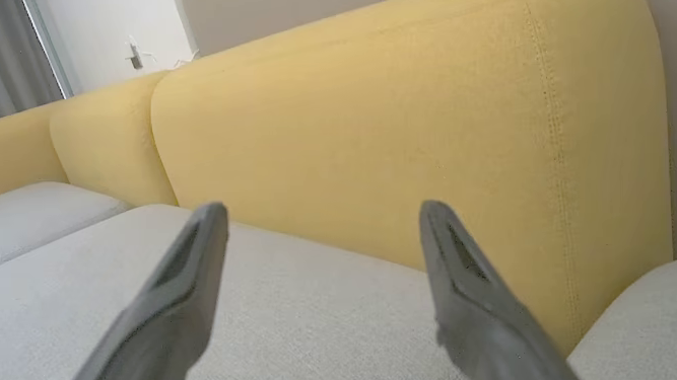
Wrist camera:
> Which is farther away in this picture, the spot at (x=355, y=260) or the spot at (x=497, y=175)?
Between the spot at (x=355, y=260) and the spot at (x=497, y=175), the more distant from the lens is the spot at (x=355, y=260).
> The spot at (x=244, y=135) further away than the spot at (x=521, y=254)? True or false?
true
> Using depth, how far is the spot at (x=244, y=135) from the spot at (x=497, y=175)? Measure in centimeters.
The 3D distance between the spot at (x=244, y=135) and the spot at (x=497, y=175) comes to 54.4 cm.
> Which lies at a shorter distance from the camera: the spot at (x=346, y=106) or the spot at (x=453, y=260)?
Comparing the spot at (x=346, y=106) and the spot at (x=453, y=260), the smaller distance from the camera belongs to the spot at (x=453, y=260).
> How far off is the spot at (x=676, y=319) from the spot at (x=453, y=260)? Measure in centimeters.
A straight line from the spot at (x=453, y=260) to the spot at (x=676, y=319) would be 44.9 cm long.
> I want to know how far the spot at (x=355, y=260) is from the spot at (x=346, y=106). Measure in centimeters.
The segment joining the spot at (x=355, y=260) and the spot at (x=346, y=106) has a length of 22.1 cm.
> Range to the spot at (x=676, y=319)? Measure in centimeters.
The distance between the lens and the spot at (x=676, y=319) is 43.3 cm.
